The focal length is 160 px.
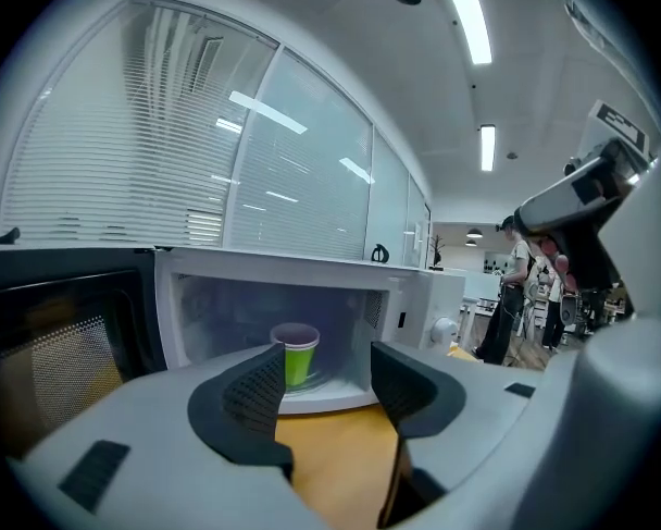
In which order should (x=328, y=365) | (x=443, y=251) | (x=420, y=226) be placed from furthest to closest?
(x=443, y=251) > (x=420, y=226) > (x=328, y=365)

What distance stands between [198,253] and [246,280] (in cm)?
7.0

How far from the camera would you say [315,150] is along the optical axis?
96.4 cm

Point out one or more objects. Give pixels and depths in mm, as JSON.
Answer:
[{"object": "green cup", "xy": [297, 357], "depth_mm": 232}]

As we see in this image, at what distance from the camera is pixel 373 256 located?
1545 mm

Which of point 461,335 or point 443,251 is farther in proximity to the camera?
point 443,251

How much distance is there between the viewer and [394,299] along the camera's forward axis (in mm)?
230

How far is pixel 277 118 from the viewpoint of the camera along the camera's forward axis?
72.9 centimetres

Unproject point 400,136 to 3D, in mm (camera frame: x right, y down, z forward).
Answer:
(1120, -2042, 2095)

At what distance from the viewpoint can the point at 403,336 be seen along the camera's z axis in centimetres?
23.4

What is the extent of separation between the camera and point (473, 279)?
1608 millimetres

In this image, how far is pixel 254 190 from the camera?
731 mm

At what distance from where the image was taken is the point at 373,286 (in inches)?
8.73

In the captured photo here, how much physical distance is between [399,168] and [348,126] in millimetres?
1236

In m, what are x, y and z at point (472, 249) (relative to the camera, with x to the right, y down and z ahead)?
(4.631, -0.495, 4.371)

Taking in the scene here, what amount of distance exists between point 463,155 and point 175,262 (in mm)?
4617

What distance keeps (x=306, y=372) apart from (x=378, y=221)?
1.671m

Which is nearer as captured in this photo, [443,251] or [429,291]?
[429,291]
